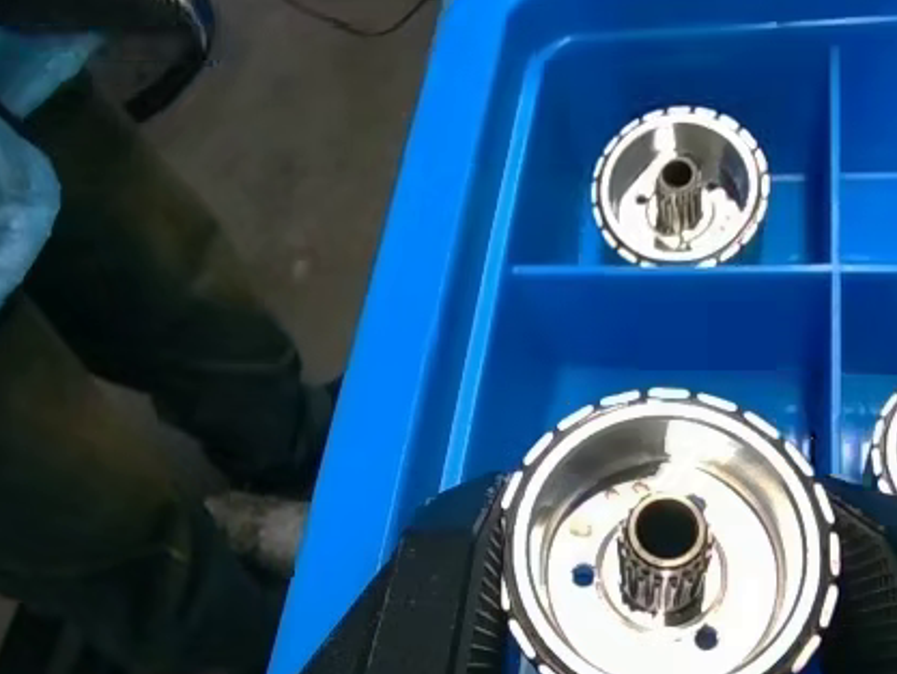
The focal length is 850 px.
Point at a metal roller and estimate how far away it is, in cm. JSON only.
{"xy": [667, 558], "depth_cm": 8.5}
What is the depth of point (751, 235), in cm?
16.0
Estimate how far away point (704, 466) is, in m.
0.098
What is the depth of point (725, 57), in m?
0.162
